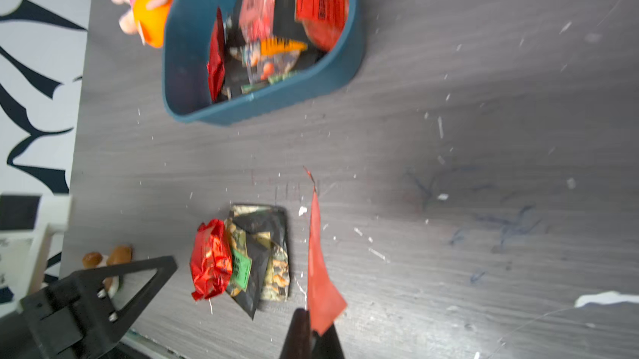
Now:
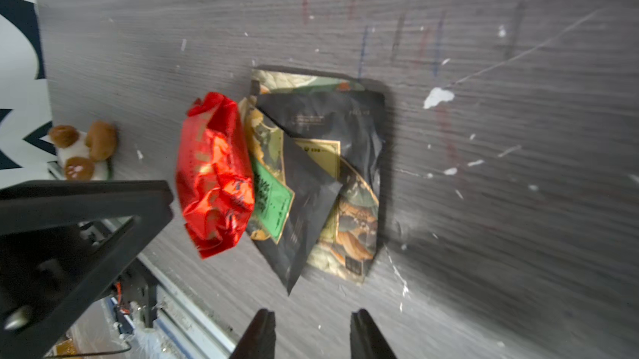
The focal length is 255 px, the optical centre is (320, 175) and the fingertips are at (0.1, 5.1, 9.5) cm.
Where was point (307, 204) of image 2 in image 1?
[257, 263]
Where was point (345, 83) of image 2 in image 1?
[270, 208]
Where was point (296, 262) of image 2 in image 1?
[255, 298]
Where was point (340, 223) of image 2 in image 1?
[274, 271]
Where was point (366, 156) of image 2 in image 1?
[280, 237]
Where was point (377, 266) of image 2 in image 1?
[292, 289]
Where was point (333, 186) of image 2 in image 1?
[267, 251]
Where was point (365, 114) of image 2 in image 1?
[277, 219]
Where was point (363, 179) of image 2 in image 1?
[280, 247]
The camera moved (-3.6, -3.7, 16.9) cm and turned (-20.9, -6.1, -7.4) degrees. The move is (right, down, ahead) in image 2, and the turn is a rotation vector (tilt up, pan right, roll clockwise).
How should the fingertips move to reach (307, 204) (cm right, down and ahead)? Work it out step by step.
Match in image 1: (257, 263)
Lens distortion: small, but non-square pixels can throw off triangulation
Depth by eye ≈ 12.6 cm
Right of the camera = (x − centre x) × depth ÷ focal length = (307 − 320) × 12.6 ÷ 255 = -0.6 cm
Down from the camera = (y − centre y) × depth ÷ focal length = (204 − 175) × 12.6 ÷ 255 = 1.4 cm
Offset = (right, down, depth) − fingertips = (-0.6, 1.4, 12.6) − (0.1, 5.1, 9.5) = (-0.7, -3.7, 3.1) cm
Between the fingers? no
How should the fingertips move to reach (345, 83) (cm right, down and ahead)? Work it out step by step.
Match in image 1: (270, 208)
Lens distortion: small
Without the rotation = (270, 208) rotated by (20.9, 6.1, 7.4) degrees = (299, 109)
Disparity in x = 299 − 345 = -46 px
Pixels from centre = 299 − 320 = -21 px
Depth = (focal length × move right − pixels from centre × move ahead) ÷ disparity = (255 × (-3.6) − (-21) × 16.9) ÷ (-46) = (-918 − (-354.9)) ÷ (-46) = -563.1 ÷ (-46) = 12.2 cm
Right of the camera ≈ 1.2 cm
Down from the camera ≈ -4.1 cm
Offset = (right, down, depth) − fingertips = (1.2, -4.1, 12.2) − (0.1, 5.1, 9.5) = (1.1, -9.2, 2.7) cm
Between the fingers? no
